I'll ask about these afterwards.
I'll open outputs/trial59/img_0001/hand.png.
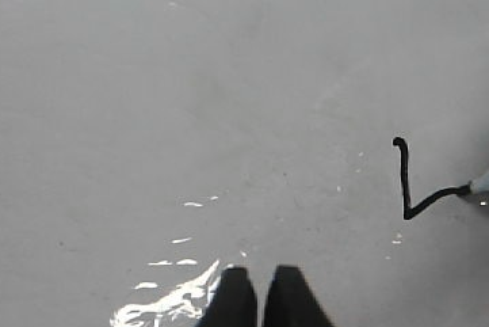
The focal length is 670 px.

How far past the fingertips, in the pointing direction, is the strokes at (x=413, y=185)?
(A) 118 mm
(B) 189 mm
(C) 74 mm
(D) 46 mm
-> (B) 189 mm
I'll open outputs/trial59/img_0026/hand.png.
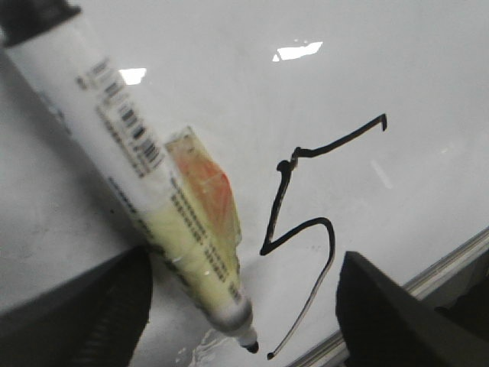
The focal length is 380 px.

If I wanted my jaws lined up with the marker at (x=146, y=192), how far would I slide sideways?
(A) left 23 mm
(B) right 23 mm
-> (A) left 23 mm
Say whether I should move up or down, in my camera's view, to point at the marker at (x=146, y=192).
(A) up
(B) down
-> (A) up
